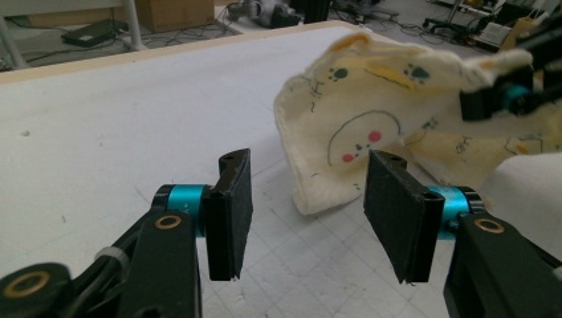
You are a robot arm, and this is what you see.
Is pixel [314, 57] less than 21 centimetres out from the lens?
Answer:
no
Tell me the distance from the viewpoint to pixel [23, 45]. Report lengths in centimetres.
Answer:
171.2 centimetres
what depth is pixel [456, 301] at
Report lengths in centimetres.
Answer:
6.7 centimetres
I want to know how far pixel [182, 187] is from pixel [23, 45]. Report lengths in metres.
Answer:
2.329 metres
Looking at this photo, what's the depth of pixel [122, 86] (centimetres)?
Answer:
29.1 centimetres
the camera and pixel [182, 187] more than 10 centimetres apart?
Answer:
no
